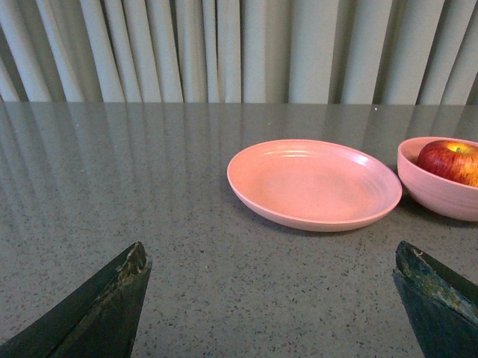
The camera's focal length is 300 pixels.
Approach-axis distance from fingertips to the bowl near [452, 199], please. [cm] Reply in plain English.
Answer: The approach depth from the fingertips to the bowl near [452, 199] is about 15.2 centimetres.
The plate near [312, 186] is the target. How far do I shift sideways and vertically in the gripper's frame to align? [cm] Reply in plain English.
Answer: In the gripper's own frame, pointing the fingers straight at the plate near [312, 186] calls for a shift of 8.1 centimetres to the right and 11.5 centimetres down.
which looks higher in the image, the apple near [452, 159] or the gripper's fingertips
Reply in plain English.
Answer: In the image, the apple near [452, 159] appears higher than the gripper's fingertips.
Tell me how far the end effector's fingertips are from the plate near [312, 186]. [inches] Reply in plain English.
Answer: From the fingertips, the distance to the plate near [312, 186] comes to 10.8 inches.
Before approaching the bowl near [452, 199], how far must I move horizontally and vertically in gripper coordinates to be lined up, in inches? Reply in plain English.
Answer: The alignment correction needed for the bowl near [452, 199] in the gripper frame is 7.4 inches to the right and 3.2 inches down.
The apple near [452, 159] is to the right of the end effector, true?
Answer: Yes.
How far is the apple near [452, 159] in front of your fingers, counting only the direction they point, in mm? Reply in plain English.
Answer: Counting only the direction the gripper points, the apple near [452, 159] is ahead of the jaw tips by 197 millimetres.
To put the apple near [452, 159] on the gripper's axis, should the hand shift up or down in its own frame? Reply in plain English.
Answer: For pointing at the apple near [452, 159], the required vertical shift in the gripper frame is down.
